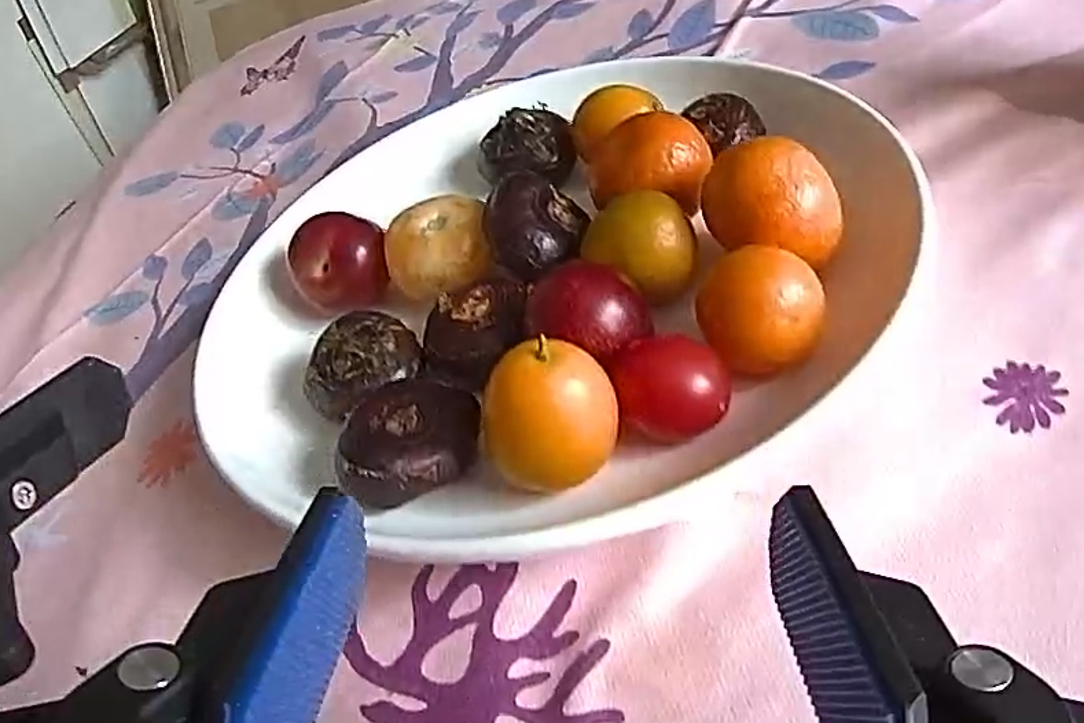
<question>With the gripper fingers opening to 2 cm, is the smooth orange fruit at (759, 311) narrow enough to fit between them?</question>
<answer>nope</answer>
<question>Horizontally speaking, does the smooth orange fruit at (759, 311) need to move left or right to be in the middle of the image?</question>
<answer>left</answer>
